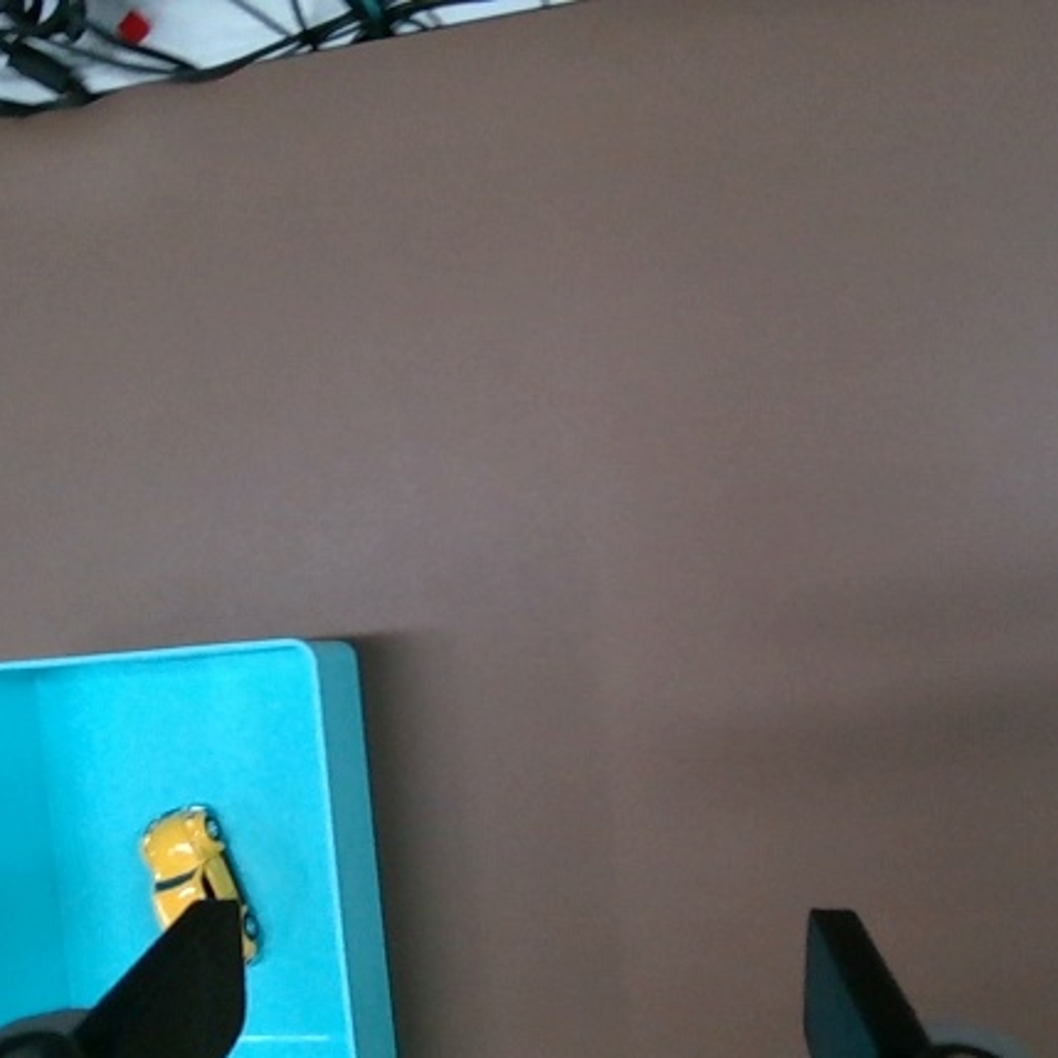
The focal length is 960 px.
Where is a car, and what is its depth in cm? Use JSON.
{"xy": [186, 871], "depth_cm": 61.7}
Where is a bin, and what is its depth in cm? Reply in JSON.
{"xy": [346, 839], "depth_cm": 55.5}
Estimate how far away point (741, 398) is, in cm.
60.0
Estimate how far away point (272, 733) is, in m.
0.631
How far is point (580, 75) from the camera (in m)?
0.601
